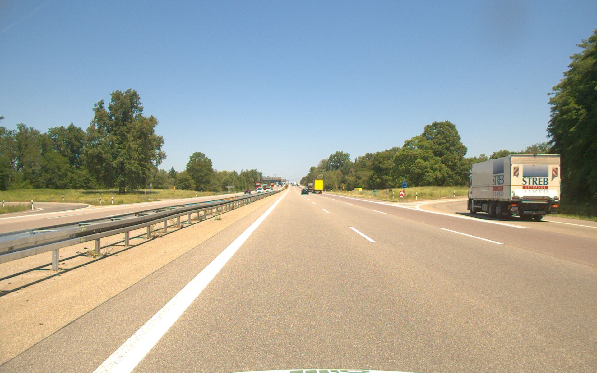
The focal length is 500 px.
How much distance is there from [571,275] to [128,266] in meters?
8.40

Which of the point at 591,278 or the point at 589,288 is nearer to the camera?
the point at 589,288

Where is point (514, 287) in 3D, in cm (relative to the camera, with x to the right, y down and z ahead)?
(340, 160, 810)

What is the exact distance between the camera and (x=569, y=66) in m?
43.7

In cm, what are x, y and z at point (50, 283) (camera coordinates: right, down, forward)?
(-407, 154, 808)

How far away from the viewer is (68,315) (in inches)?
240

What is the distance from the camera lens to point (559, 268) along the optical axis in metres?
10.3

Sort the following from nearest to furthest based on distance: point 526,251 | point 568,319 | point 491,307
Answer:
1. point 568,319
2. point 491,307
3. point 526,251

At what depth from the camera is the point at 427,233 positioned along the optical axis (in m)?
18.3

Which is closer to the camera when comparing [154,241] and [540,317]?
[540,317]

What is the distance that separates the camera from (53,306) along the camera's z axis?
6.53m

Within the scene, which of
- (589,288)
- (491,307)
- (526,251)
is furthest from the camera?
(526,251)

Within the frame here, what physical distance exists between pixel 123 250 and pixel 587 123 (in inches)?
1514

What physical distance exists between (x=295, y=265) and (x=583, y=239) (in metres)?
11.3

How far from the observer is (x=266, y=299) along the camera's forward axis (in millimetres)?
6950

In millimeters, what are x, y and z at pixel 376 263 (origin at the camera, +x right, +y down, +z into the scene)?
(1540, 1599, 10575)

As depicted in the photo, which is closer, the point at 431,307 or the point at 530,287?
the point at 431,307

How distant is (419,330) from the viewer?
5.52 m

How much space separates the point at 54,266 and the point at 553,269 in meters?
9.51

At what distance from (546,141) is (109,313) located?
64880 mm

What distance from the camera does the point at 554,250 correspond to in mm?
13273

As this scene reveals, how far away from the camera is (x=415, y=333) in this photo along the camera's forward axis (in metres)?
5.47

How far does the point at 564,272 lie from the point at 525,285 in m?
1.95
